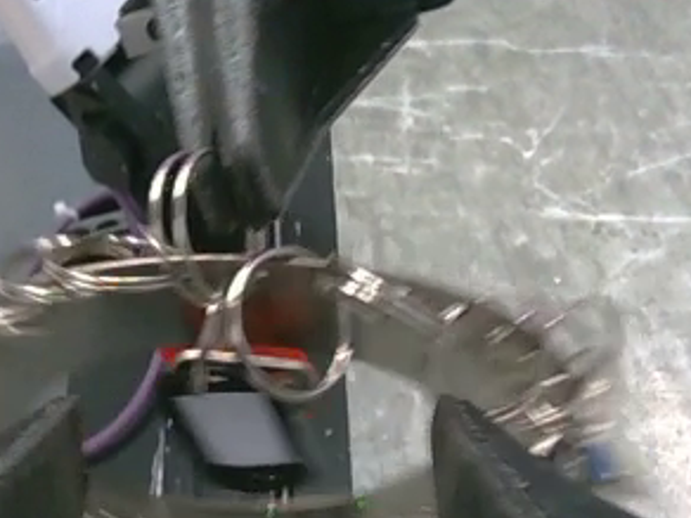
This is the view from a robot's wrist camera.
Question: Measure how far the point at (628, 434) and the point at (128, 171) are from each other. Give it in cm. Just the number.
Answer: 28.0

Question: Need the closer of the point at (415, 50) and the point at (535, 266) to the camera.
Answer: point at (535, 266)

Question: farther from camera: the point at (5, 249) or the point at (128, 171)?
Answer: point at (5, 249)

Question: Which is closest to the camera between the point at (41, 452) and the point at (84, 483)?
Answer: point at (41, 452)

